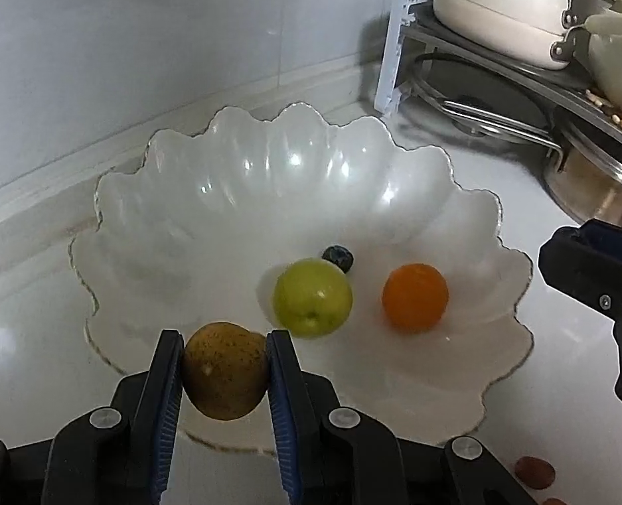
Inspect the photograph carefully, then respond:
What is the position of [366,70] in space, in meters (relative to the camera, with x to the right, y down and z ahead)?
(0.081, -0.232, 0.490)

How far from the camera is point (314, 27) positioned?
39.4 centimetres

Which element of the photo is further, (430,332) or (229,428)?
(430,332)

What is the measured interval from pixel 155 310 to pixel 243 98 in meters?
0.240

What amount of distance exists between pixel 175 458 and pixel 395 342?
152mm

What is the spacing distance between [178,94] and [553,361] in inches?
15.01

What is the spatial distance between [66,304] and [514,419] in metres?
0.327

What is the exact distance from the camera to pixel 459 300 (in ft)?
0.895

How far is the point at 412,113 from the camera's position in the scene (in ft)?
1.675

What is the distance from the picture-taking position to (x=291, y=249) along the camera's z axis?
0.304 m

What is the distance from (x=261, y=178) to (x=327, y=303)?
0.450ft

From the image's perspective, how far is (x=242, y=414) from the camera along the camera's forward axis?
0.359 ft

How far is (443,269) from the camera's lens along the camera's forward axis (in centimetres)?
29.5

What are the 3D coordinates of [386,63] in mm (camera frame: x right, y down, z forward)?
(93, -208, 419)

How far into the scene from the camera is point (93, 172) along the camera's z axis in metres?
0.288

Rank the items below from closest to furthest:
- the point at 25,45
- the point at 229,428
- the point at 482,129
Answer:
the point at 229,428 < the point at 25,45 < the point at 482,129

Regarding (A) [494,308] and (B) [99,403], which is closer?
(B) [99,403]

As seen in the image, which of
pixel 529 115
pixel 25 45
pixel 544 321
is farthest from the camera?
pixel 529 115

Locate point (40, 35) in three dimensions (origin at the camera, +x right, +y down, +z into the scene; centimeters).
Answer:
(-17.1, -14.5, 19.6)

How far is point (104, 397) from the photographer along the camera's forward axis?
21.3 centimetres

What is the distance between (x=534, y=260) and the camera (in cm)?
35.1

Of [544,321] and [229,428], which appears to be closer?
[229,428]

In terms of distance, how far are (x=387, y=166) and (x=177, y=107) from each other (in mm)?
188
